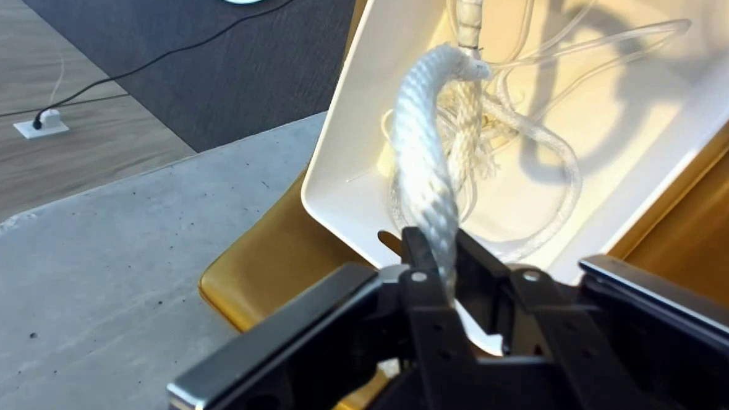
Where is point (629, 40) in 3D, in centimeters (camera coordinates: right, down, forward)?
(26.5, -16.4, 45.7)

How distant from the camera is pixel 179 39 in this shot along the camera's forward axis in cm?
177.4

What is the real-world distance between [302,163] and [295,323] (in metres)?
0.94

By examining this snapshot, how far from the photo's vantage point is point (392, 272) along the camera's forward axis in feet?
0.44

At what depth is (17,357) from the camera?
0.50m

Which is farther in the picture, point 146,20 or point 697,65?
point 146,20

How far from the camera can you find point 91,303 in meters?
0.58

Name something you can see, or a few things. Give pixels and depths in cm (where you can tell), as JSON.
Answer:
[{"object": "rope", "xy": [422, 143]}, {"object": "bin", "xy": [353, 159], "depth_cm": 59.0}]

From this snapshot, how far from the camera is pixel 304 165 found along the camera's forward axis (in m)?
1.02

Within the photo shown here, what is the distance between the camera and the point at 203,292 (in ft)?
1.66

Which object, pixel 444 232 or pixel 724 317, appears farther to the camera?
pixel 444 232

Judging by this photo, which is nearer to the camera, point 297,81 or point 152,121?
point 297,81

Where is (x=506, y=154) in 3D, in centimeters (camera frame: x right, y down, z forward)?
(17.2, -6.1, 55.2)

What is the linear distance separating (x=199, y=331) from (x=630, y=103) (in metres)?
0.59

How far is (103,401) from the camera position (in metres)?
0.51

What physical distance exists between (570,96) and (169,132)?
1.72 meters

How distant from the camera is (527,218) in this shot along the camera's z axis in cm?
56.4

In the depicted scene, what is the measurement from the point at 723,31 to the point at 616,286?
0.43 meters
